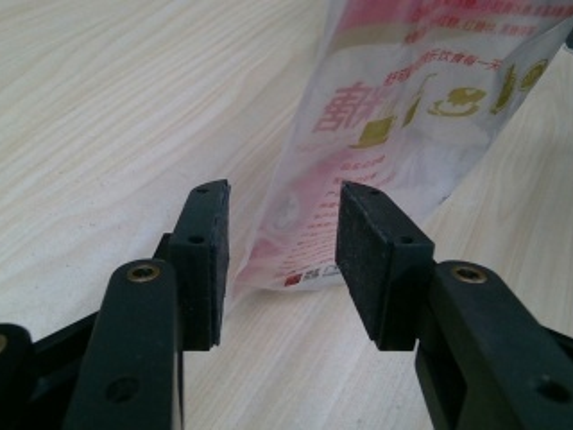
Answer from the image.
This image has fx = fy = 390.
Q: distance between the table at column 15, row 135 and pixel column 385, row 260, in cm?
21.3
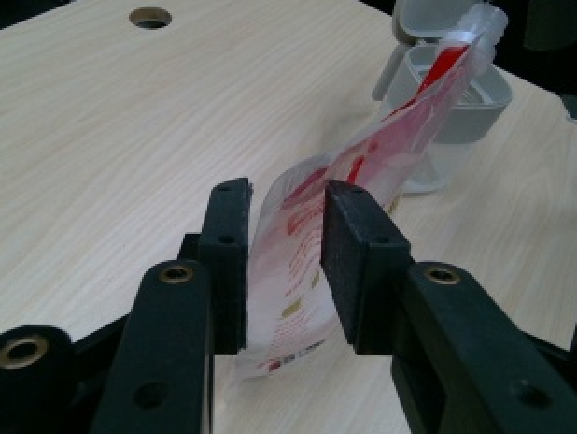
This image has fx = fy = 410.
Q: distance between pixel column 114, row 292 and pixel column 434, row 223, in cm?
26.3
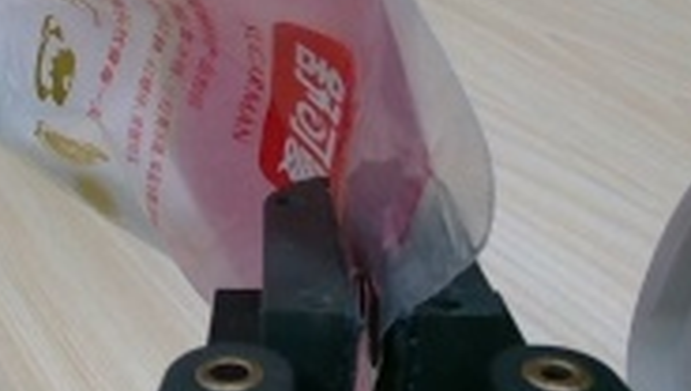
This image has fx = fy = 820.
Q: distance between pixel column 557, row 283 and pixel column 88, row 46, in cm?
23.4
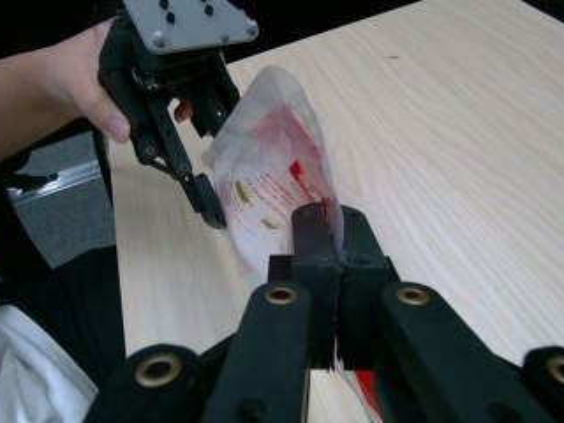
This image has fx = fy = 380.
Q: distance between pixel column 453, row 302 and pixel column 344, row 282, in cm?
24.7
